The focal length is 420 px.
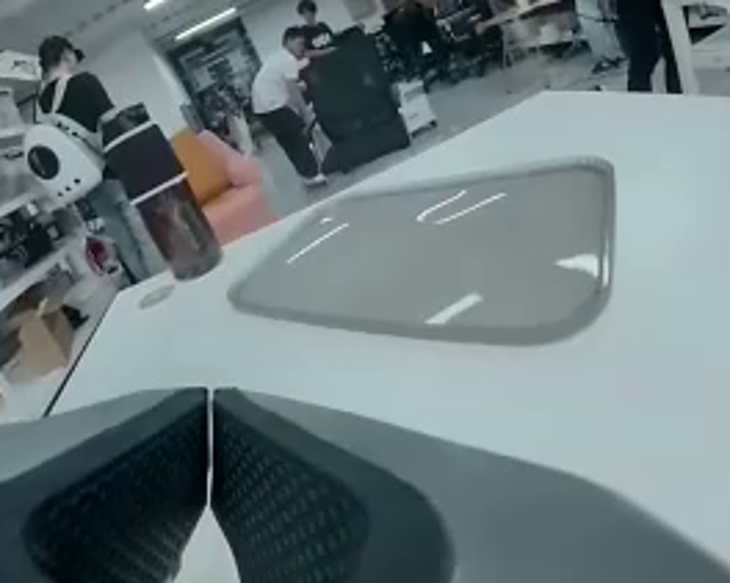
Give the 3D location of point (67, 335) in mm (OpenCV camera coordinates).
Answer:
(-1525, 314, 1882)

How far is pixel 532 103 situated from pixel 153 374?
677mm

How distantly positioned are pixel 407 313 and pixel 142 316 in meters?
0.356

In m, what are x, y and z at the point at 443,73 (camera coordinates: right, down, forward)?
(1.125, -2.651, 4.983)

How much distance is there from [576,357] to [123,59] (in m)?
4.983

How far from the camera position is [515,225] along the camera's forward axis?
386mm

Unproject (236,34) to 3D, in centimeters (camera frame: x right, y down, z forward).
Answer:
(-129.8, -285.3, 393.8)

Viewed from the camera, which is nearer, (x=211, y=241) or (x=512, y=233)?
(x=512, y=233)

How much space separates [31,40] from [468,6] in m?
5.493

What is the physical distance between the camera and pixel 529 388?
0.824ft

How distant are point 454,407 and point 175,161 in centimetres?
44.6

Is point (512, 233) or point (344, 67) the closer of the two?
point (512, 233)

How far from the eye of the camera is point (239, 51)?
4.027 m

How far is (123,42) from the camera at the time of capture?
349.9 cm

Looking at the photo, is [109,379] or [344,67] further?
[344,67]

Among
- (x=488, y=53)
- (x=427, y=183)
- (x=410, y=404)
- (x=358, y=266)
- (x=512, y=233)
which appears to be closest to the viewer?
(x=410, y=404)

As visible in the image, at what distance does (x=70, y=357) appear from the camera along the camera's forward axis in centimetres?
177.9

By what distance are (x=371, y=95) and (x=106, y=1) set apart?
3.643 m

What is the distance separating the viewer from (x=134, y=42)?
353.7cm

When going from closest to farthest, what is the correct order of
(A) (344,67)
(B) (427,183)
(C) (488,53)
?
(B) (427,183) → (A) (344,67) → (C) (488,53)

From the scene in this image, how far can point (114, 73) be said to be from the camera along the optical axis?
361.5 cm

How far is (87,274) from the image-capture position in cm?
300.5

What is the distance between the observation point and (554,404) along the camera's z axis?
0.777ft
